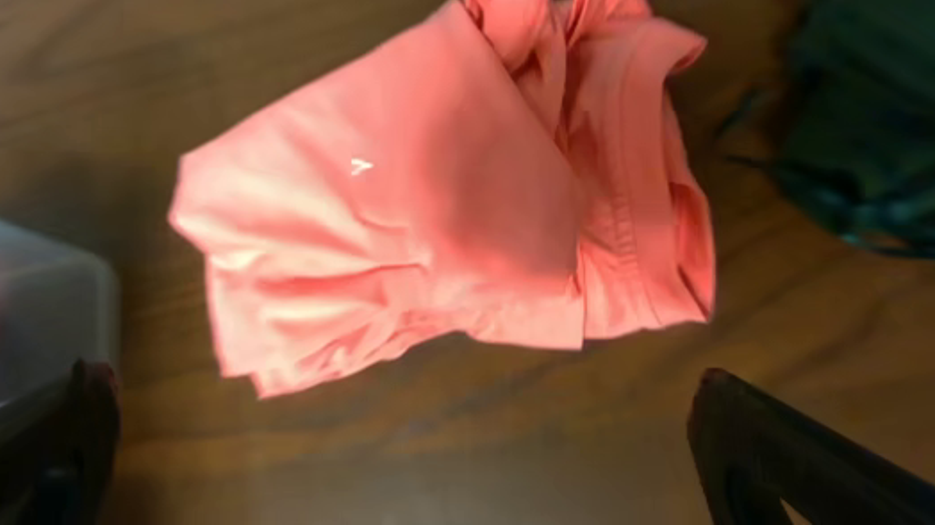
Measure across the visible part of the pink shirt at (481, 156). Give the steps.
True size ≈ 20.4 cm
Edge pixels: (173, 204), (676, 126)
Size in the image = √((676 - 173)² + (204 - 126)²) = 509 px
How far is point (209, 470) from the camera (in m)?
0.256
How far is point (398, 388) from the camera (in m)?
0.241
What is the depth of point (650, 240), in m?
0.202
